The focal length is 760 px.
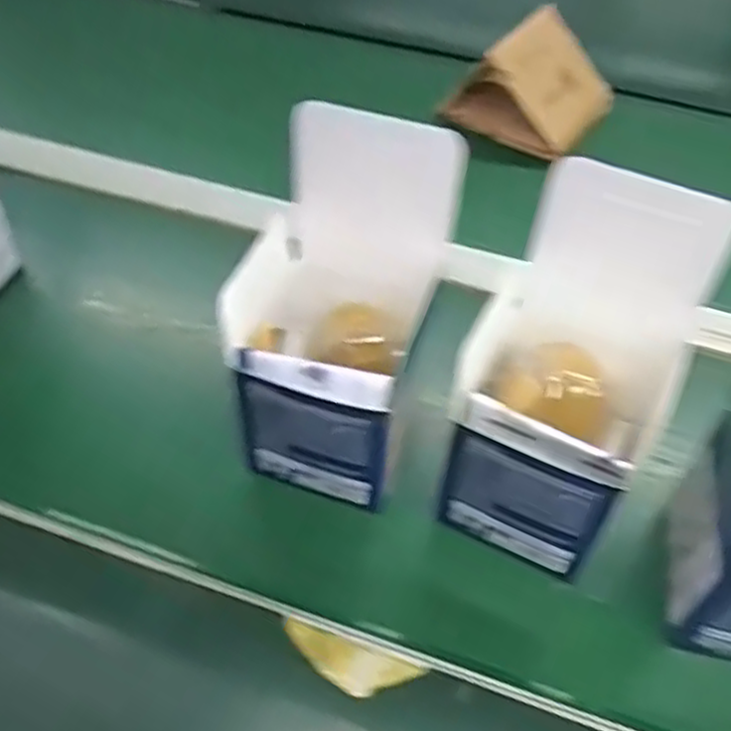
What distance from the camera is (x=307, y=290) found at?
42.0 cm

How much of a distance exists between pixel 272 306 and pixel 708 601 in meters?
0.257

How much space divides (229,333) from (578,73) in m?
0.434

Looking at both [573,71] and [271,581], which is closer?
[271,581]

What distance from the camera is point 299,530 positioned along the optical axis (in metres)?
0.431

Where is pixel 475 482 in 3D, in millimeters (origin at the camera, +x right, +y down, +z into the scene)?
(54, 57, 376)

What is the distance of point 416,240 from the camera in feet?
1.223

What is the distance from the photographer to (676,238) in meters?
0.329

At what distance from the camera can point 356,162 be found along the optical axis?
0.357 metres

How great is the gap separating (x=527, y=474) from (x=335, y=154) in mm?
174

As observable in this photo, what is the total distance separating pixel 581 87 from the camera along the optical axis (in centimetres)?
63.9

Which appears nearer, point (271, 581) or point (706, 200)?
point (706, 200)

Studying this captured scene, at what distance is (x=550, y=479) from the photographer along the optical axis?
0.349 meters

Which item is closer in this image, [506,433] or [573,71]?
[506,433]

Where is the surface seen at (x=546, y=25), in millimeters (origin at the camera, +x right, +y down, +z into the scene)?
(151, -283, 634)

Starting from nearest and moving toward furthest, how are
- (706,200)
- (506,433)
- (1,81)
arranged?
(706,200) < (506,433) < (1,81)

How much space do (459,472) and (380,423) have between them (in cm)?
4.8

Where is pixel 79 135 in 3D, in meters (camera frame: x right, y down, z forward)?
(-0.368, -0.296, 0.984)

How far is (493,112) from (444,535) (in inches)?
14.80

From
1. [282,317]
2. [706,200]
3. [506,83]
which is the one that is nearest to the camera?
[706,200]

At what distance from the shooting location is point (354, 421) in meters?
0.366

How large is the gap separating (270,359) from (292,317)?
5.7 cm

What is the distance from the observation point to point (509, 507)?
0.374m
